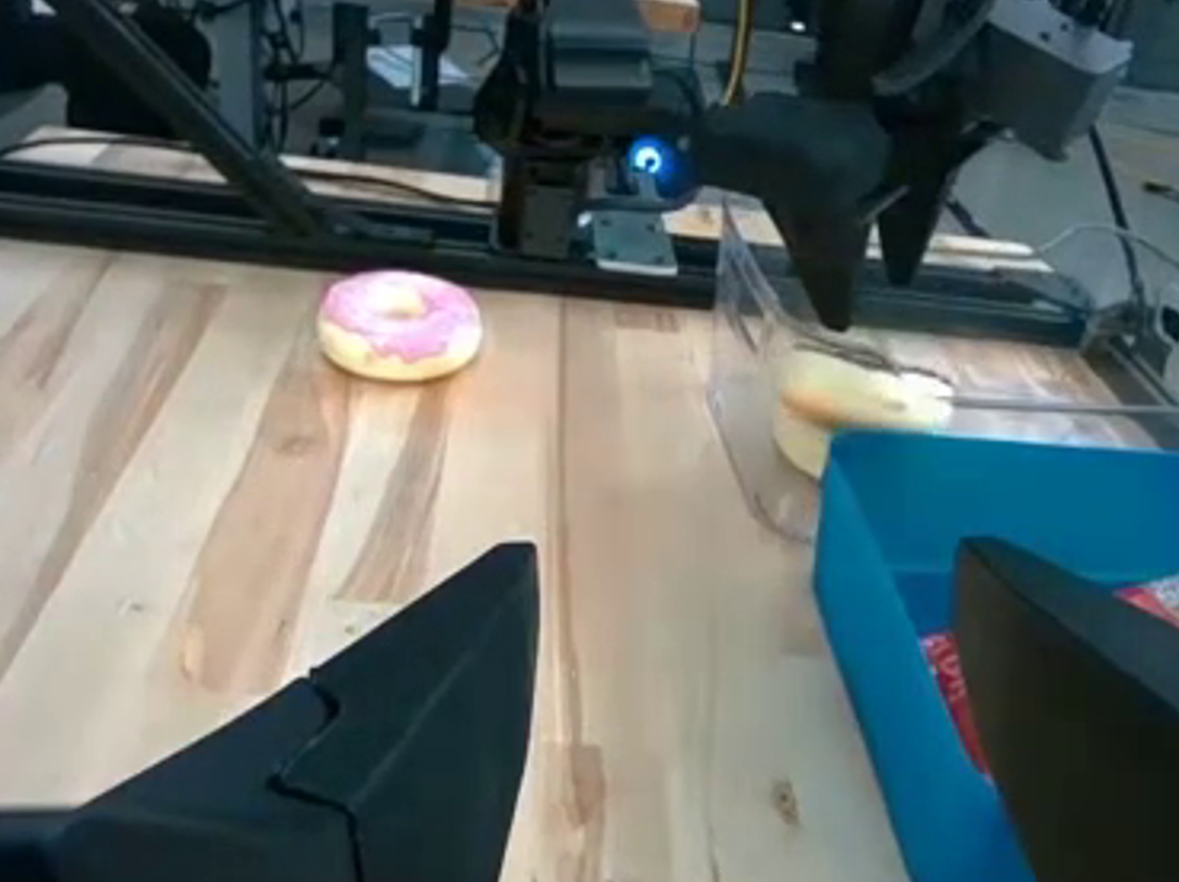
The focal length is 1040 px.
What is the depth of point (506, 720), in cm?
8.9
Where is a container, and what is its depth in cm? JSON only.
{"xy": [1059, 362], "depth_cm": 67.7}
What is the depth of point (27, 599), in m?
0.37
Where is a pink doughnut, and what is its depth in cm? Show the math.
Position in the image: (400, 327)
Endpoints: (317, 327), (480, 327)
Size in the image = 480 - 317 = 163 px
Real size: about 8.1 cm
Distance = focal length * real size / size in the image = 1040 * 8.1 / 163 = 51.7 cm
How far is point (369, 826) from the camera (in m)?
0.06
